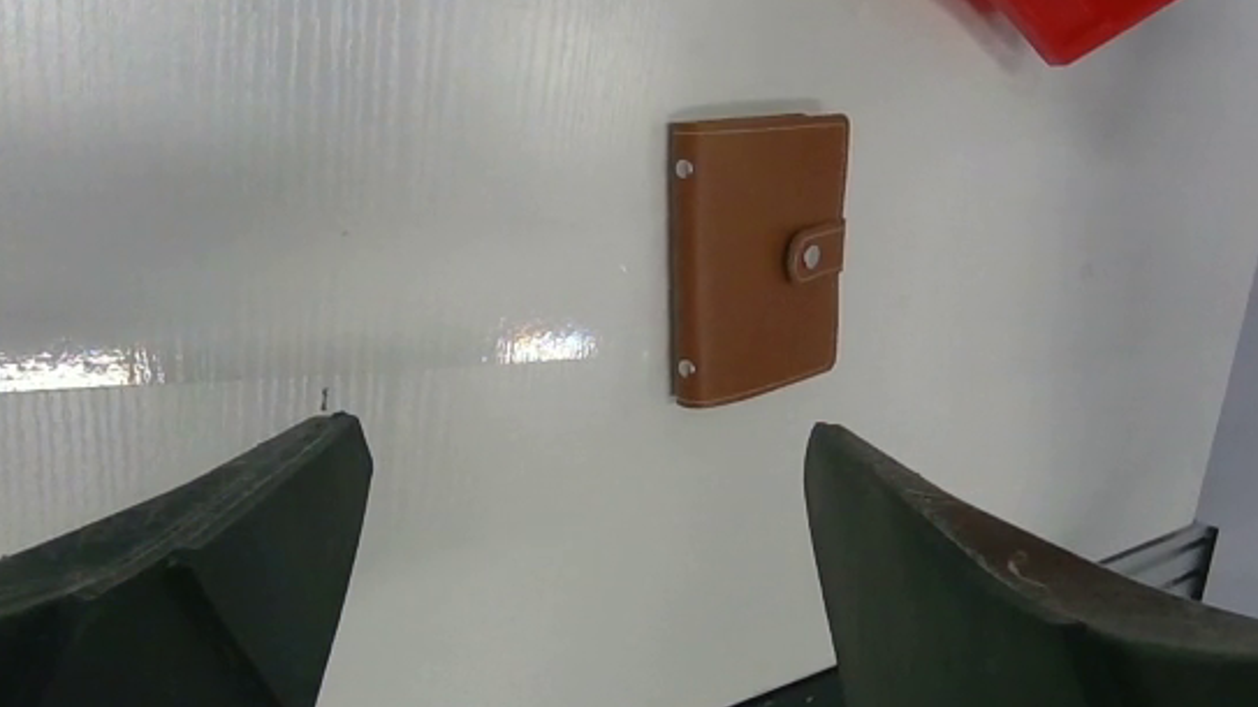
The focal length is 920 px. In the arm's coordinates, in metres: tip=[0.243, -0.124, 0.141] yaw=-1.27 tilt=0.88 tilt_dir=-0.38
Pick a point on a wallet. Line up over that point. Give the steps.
Wallet: at (756, 221)
Going straight down, the gripper lands at: (298, 289)
Offset right in the image ≈ 0.162 m
Offset up in the image ≈ 0.008 m
Image right, in the arm's axes = (cos(yaw), sin(yaw)) = (cos(-1.27), sin(-1.27)) = (0.296, -0.955)
Image up, in the arm's axes = (-sin(yaw), cos(yaw)) = (0.955, 0.296)
Move = offset right * image right + offset up * image up = 0.162 * (0.296, -0.955) + 0.008 * (0.955, 0.296) = (0.056, -0.152) m
Target = tip + move = (0.243, -0.124) + (0.056, -0.152) = (0.299, -0.276) m
Distance to move = sqrt(0.056^2 + (-0.152)^2) = 0.162 m
Lined up before the move (within 0.02 m)? 0.162 >= 0.02, so no
